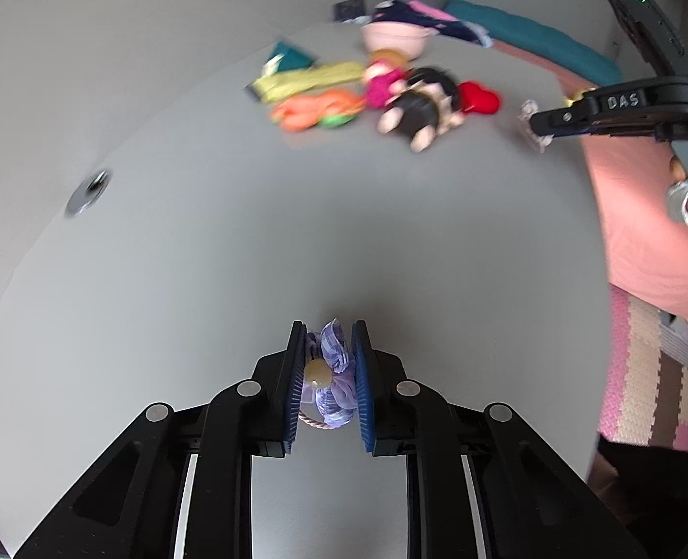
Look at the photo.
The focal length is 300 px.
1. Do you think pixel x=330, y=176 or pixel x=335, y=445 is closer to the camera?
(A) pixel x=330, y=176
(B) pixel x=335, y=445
B
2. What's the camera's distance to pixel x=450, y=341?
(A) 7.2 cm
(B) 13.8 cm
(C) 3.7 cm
B
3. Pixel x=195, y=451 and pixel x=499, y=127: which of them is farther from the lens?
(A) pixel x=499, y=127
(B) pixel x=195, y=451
A
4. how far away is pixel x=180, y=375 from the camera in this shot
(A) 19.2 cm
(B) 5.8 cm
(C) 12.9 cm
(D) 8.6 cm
C
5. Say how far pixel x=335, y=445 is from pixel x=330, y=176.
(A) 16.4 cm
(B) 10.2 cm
A
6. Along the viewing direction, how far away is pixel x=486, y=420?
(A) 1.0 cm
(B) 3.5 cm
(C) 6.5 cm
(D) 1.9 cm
C
